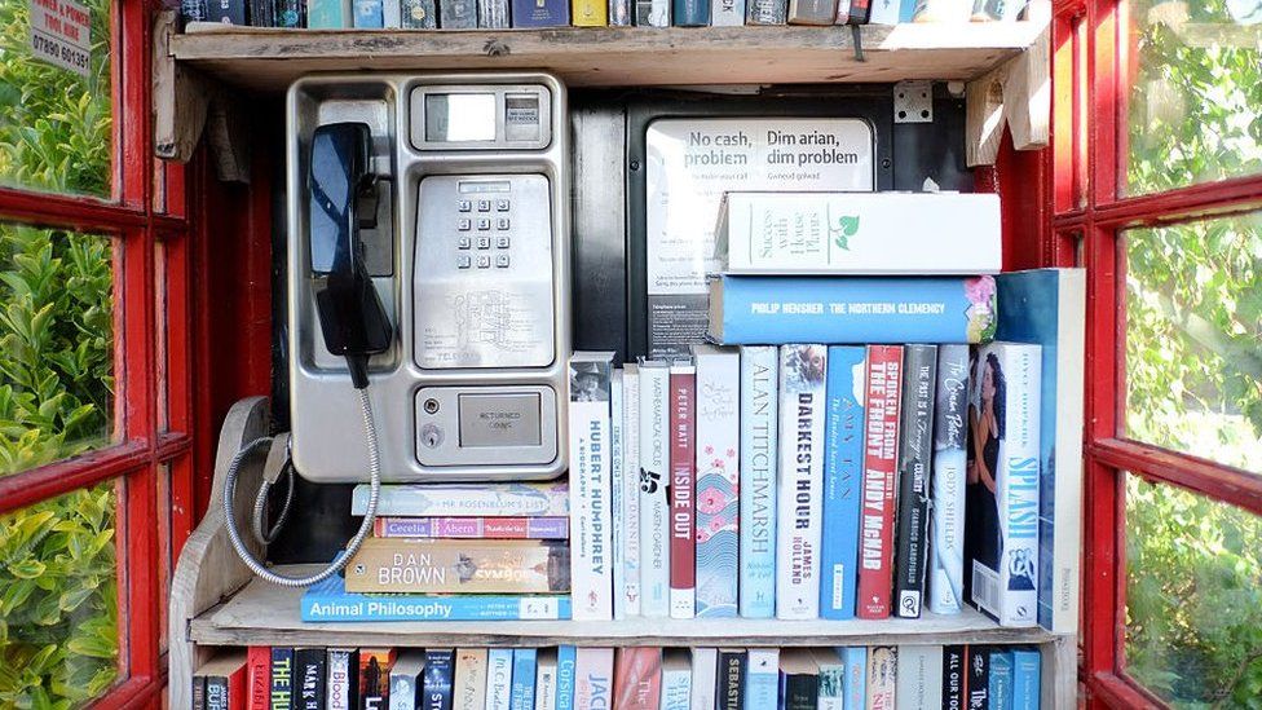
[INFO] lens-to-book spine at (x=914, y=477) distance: 102 centimeters
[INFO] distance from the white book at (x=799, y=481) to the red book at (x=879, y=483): 6 centimeters
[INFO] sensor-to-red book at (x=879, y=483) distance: 101 centimeters
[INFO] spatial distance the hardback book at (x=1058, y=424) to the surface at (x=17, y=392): 71 centimeters
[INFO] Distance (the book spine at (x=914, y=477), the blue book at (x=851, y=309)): 13 centimeters
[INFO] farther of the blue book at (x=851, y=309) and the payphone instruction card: the payphone instruction card
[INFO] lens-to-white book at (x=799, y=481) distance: 101 centimeters
